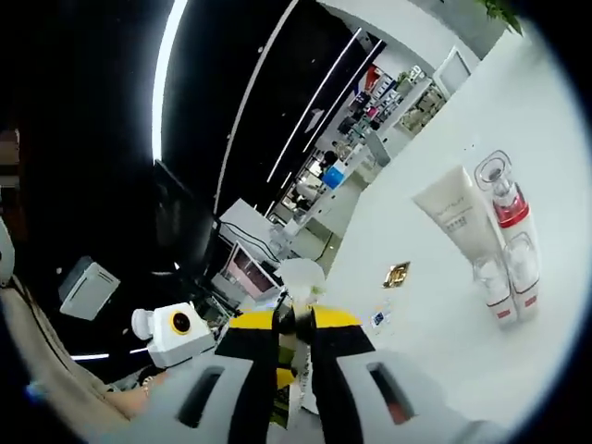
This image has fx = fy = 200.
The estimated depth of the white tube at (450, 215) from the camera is 0.13 m.
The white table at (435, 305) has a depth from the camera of 0.22 m.
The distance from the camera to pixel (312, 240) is 4.02 m.
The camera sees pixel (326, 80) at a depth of 3.82 m.
